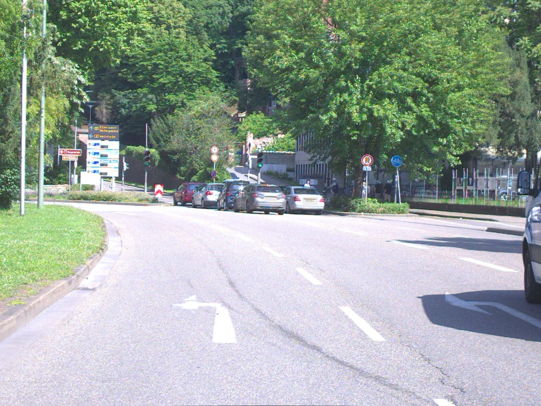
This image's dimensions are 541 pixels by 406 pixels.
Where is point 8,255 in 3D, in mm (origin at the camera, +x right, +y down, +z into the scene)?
(-4292, 858, 18985)

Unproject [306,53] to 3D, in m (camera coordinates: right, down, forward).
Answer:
(1.85, -7.66, 59.87)

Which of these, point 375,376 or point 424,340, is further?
point 424,340

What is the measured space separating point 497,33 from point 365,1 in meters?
9.30

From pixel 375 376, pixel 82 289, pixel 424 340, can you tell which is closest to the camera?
pixel 375 376

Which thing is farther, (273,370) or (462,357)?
(462,357)

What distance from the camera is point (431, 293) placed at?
15.8 m

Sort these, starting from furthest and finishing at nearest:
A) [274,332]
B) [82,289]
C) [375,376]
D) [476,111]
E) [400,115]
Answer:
[476,111], [400,115], [82,289], [274,332], [375,376]

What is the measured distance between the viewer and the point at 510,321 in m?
12.7

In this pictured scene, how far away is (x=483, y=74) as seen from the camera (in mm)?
61614

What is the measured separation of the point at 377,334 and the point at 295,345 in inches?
42.7

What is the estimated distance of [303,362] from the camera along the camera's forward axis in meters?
9.71

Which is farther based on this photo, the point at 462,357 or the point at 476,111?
the point at 476,111

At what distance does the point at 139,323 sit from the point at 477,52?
5298 cm

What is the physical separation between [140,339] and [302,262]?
33.8ft

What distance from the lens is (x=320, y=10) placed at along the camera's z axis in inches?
2526

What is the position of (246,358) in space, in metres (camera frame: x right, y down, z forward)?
(-0.21, 1.33, 10.01)

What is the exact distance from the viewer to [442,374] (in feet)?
30.2

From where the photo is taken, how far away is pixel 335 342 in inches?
428

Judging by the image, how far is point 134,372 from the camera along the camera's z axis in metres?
9.23

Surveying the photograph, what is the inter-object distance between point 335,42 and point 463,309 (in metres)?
46.3

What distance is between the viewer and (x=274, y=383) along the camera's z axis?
28.8ft

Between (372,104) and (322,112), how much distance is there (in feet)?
24.9
